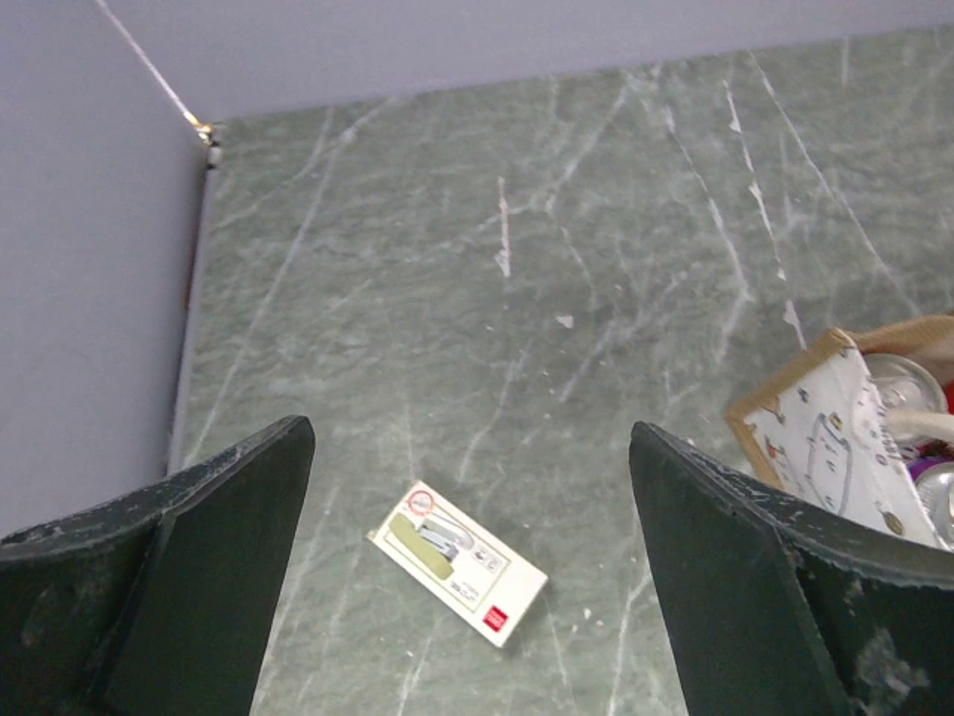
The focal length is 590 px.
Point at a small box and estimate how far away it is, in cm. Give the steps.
Pixel: (441, 548)
Opposite edges: (393, 510), (524, 612)
Apparent span = sqrt((524 - 393)**2 + (612 - 510)**2) = 166 px
Real span ~ 10.9 cm
Depth = focal length * real span / apparent span = 590 * 10.9 / 166 = 38.7 cm
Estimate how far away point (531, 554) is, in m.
0.419
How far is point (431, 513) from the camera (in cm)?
40.1
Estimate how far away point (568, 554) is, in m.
0.417
